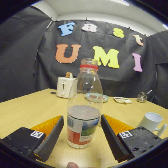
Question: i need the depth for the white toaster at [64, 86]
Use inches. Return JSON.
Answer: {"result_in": 21.1}

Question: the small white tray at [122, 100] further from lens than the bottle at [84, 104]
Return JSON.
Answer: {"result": true}

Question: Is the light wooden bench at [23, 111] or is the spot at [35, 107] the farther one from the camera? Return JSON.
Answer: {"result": "spot at [35, 107]"}

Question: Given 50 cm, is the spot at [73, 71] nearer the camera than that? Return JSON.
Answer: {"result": false}

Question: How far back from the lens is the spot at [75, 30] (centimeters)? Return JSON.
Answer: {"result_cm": 85.9}

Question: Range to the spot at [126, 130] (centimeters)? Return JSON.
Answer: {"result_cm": 7.7}

